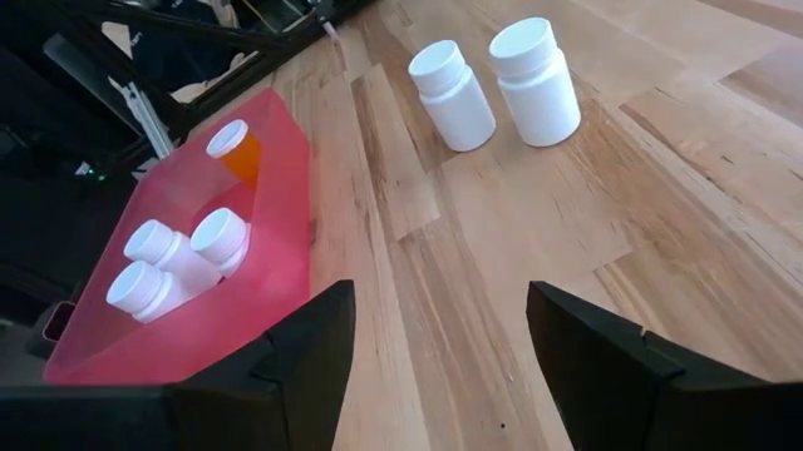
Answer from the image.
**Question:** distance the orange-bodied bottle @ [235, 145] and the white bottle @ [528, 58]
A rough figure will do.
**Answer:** Around 27 cm

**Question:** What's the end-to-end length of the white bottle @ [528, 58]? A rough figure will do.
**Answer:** Around 8 cm

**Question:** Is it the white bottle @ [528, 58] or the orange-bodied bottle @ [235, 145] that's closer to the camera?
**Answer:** The white bottle

